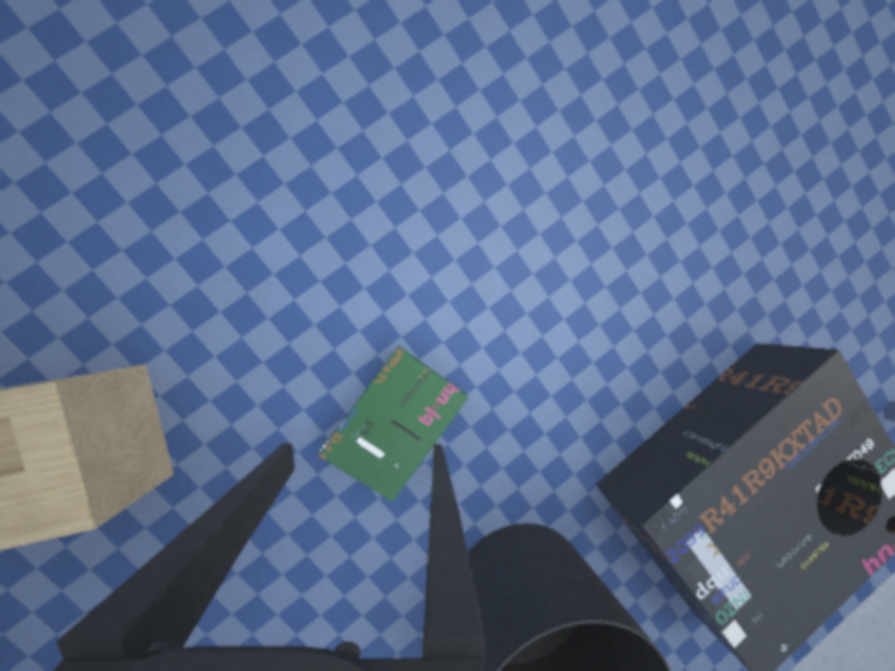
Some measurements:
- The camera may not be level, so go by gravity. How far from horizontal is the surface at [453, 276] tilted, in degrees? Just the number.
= 0
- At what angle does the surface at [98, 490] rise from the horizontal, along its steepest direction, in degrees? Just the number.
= 90
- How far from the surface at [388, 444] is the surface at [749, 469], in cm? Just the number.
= 22.1
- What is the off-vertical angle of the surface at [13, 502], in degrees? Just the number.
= 90
